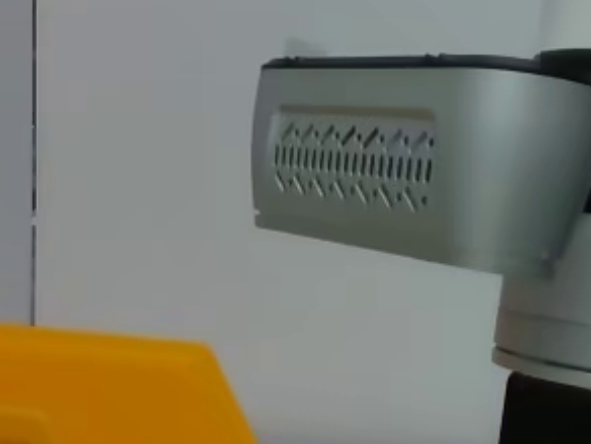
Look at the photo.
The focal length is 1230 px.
> How far is the spot at pixel column 452, row 341 from me, looking through this camera?
1) 0.825 metres 2) 2.566 metres 3) 1.455 metres
1
> How far is the spot at pixel column 476, row 51 from me, looking through this camera?
1) 1.581 metres 2) 5.983 metres 3) 3.076 metres 4) 0.813 metres
4
> How far is the spot at pixel column 399, row 278 from me, looking through this camera?
1) 0.562 metres 2) 0.831 metres
2
> How far is the spot at pixel column 98, row 130 from me, looking through this camera?
1) 0.876 metres 2) 1.734 metres
1
> How far is the spot at pixel column 284, row 311 from me, looking through this camera?
1) 0.853 metres 2) 2.073 metres 3) 0.547 metres 4) 1.330 metres
1
> How far is the spot at pixel column 81, row 37 from me, looking through this camera?
1) 0.465 metres 2) 1.638 metres 3) 0.872 metres
3
> What is the depth value of the spot at pixel column 181, row 169?
1) 2.363 metres 2) 0.864 metres 3) 0.522 metres 4) 1.429 metres
2
> How far apart are the spot at pixel column 181, row 169 and the spot at pixel column 399, row 278 in real space, point to point?
1) 0.171 metres 2) 0.039 metres 3) 0.105 metres 4) 0.064 metres
1
